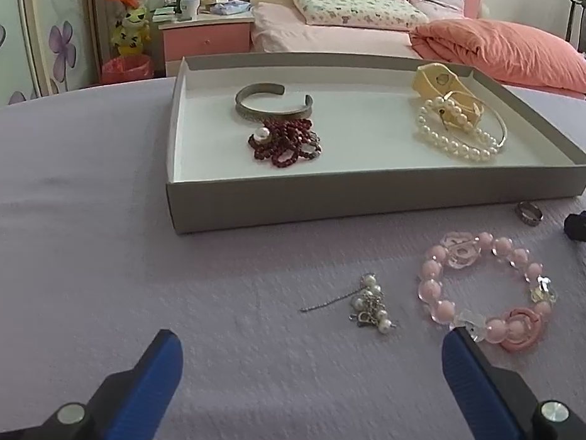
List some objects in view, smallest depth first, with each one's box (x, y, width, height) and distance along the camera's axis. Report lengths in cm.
- pink bead bracelet: [418, 232, 138, 120]; 17.1 cm
- pearl earring: [299, 273, 98, 61]; 18.2 cm
- silver ring: [515, 201, 28, 26]; 25.5 cm
- dark red bead bracelet: [248, 118, 73, 50]; 27.1 cm
- silver ring: [235, 83, 78, 40]; 30.2 cm
- white pearl bracelet: [416, 95, 91, 67]; 31.8 cm
- gold bangle: [413, 63, 72, 63]; 36.1 cm
- pink nightstand: [157, 12, 97, 64]; 165.9 cm

